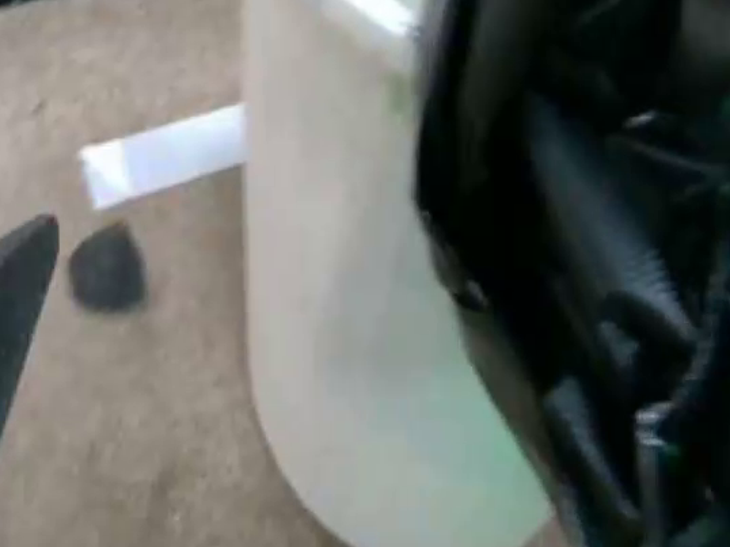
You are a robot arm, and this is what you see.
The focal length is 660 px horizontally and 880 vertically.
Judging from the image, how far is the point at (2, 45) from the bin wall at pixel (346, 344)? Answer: 40.8 centimetres
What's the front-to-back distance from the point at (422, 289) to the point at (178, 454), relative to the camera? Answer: 13.5 centimetres
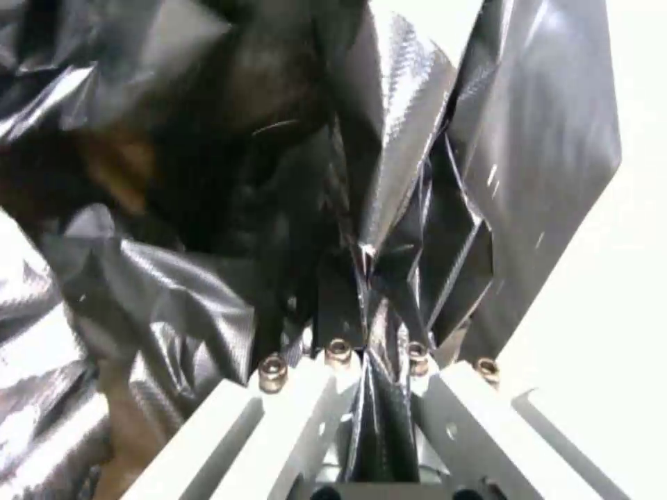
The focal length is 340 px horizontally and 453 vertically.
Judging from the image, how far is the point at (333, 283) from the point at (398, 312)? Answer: 2.3 centimetres
